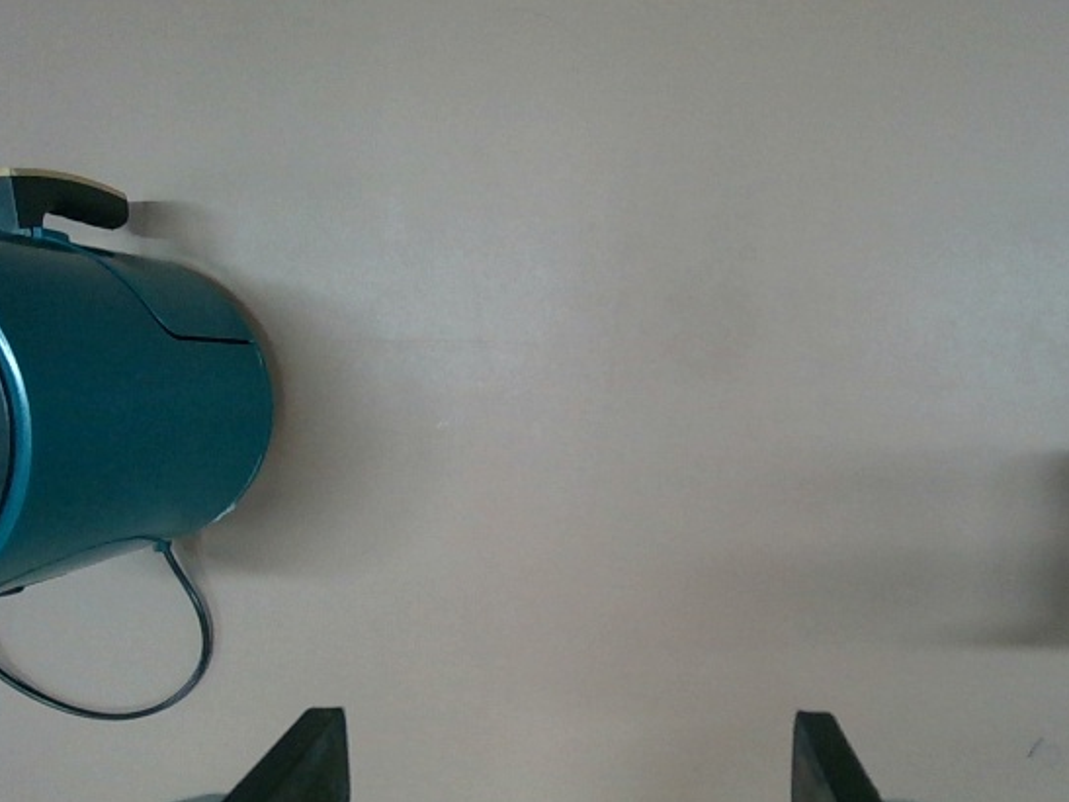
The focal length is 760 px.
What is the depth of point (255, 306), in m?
0.622
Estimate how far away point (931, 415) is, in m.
0.608
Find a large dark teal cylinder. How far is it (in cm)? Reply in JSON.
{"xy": [128, 378], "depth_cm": 45.7}
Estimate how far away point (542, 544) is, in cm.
63.5
